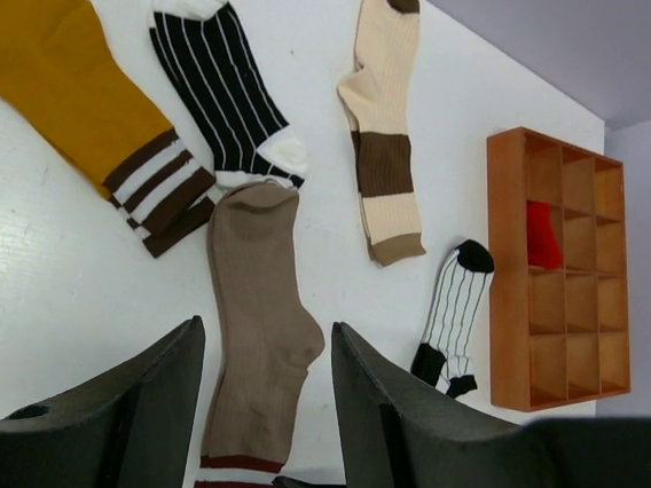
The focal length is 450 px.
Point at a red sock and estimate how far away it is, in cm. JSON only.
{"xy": [543, 251], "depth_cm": 54.7}
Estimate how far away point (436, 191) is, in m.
0.526
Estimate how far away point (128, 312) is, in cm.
34.8
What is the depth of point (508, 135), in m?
0.551
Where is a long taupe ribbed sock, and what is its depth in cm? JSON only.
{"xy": [271, 337], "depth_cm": 40.4}
